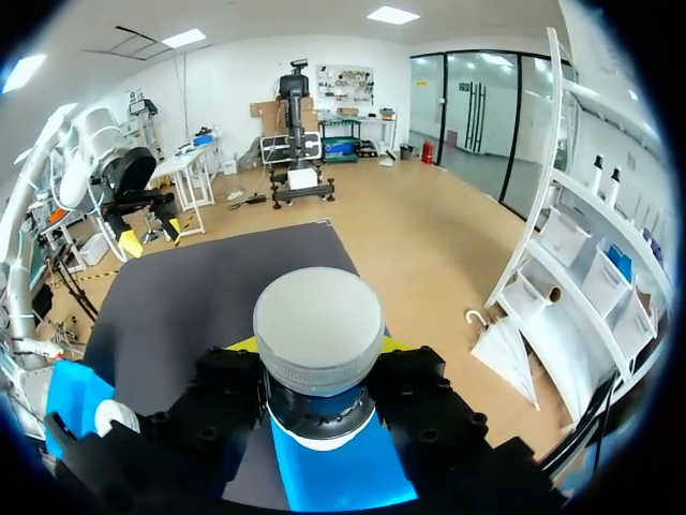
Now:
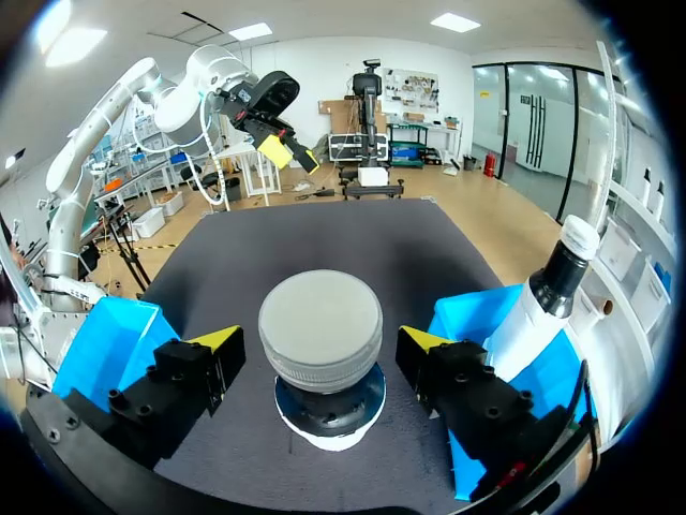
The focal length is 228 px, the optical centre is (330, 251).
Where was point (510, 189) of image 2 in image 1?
[449, 174]
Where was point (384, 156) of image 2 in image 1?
[316, 154]
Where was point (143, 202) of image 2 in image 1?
[87, 225]
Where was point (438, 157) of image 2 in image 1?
[374, 149]
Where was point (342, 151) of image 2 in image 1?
[273, 154]
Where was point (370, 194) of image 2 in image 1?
[300, 197]
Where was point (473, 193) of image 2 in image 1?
[410, 183]
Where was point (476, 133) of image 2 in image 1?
[413, 122]
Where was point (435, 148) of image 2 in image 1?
[370, 140]
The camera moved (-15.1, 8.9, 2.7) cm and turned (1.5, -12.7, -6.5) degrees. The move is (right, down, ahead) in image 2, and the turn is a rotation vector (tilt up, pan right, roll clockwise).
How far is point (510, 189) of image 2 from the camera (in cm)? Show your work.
In image 1: (449, 174)
Lens distortion: too large to triangulate
Depth by eye ≈ 270.9 cm
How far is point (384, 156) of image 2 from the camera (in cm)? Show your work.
In image 1: (316, 154)
Lens distortion: too large to triangulate
Depth by eye ≈ 327.1 cm
